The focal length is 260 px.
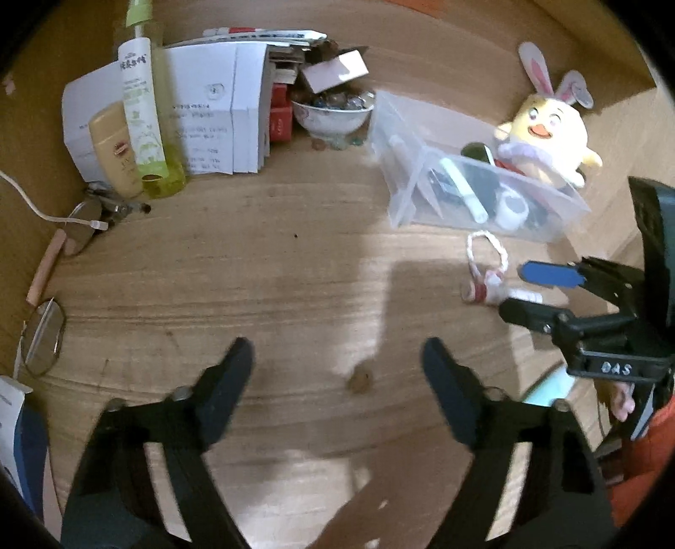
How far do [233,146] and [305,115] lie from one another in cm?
10.2

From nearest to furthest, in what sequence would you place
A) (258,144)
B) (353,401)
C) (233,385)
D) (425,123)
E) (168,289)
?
(233,385)
(353,401)
(168,289)
(258,144)
(425,123)

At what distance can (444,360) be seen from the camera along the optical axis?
8.7 centimetres

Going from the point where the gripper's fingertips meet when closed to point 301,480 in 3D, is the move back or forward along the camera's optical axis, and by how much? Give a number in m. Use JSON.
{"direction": "back", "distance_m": 0.033}

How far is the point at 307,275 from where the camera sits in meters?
0.17

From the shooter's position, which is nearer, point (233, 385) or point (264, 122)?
point (233, 385)

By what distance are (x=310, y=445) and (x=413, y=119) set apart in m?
0.34

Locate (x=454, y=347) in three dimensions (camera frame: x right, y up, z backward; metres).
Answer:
(0.077, -0.049, -0.154)

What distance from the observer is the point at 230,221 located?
197 millimetres

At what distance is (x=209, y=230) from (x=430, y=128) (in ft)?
0.95

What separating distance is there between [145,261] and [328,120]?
0.23 meters

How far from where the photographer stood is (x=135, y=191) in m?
0.19

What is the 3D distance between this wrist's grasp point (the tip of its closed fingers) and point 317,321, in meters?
0.03

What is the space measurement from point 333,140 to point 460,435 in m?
0.31

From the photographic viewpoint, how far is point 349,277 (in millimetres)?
178

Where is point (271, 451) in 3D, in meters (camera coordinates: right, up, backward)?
(-0.033, -0.090, -0.105)

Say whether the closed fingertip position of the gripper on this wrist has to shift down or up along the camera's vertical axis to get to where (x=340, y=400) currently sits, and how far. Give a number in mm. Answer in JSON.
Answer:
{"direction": "down", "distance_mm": 34}

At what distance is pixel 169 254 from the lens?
6.64 inches

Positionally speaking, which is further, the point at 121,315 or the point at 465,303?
the point at 465,303

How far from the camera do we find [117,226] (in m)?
0.18

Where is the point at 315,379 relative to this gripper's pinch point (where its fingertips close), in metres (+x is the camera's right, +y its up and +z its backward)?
(-0.011, -0.023, -0.003)

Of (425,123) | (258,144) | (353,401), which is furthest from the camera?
(425,123)

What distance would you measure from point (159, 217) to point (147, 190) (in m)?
0.04

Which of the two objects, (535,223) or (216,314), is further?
(535,223)

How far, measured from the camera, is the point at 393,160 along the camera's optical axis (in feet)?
0.71

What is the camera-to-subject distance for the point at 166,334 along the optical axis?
13.3cm

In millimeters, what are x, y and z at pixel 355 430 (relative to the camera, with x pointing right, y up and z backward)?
(10, -83, -118)
